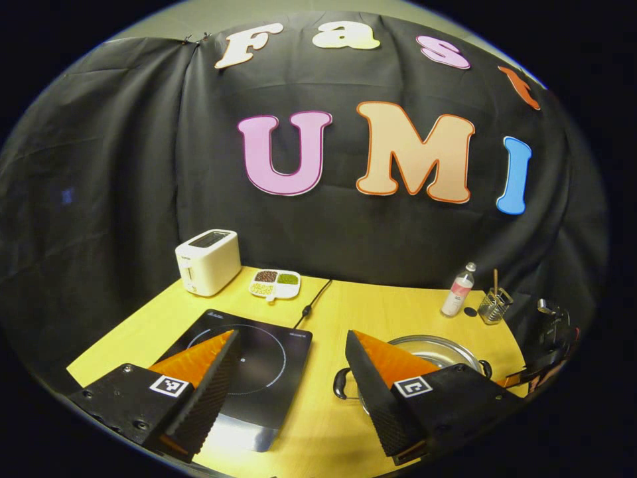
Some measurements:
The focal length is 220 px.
(1) The surface at (196, 393) to the white toaster at (207, 261), how far?
Solution: 51.2 centimeters.
